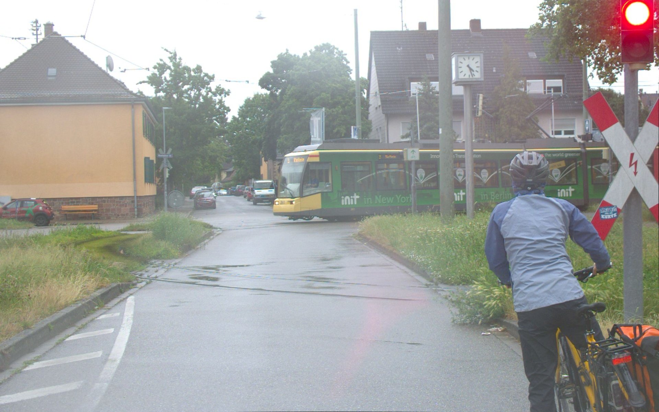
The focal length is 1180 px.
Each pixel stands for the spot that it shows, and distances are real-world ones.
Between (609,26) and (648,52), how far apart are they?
2273mm

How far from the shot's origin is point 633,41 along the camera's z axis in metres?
37.8

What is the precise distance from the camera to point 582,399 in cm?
610

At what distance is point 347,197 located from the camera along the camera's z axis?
1932 inches

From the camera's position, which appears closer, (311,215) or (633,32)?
(633,32)

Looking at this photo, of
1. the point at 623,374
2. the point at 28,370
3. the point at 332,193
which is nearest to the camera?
the point at 623,374

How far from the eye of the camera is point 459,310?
483 inches

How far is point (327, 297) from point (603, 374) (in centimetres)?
957

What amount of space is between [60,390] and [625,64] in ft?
102

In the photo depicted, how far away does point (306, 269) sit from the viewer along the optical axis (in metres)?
20.9

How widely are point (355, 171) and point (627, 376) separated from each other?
143 feet

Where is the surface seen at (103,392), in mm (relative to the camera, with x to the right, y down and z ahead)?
(-1654, 1394, 8676)

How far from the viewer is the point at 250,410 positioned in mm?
8013

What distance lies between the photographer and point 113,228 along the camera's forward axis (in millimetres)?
38097

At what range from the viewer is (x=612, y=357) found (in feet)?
19.0

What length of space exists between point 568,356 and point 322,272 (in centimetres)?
1381

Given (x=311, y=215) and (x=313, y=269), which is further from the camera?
(x=311, y=215)

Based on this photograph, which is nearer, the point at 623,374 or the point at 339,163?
the point at 623,374

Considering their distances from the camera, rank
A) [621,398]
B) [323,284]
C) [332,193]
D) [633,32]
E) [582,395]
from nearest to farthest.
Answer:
[621,398] → [582,395] → [323,284] → [633,32] → [332,193]

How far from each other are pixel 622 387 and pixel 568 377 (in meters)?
0.86

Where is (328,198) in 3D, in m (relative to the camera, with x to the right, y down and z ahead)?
(0.06, -0.13, 48.66)

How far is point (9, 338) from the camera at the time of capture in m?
10.5

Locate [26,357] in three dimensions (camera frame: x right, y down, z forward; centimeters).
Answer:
(-253, 130, 988)
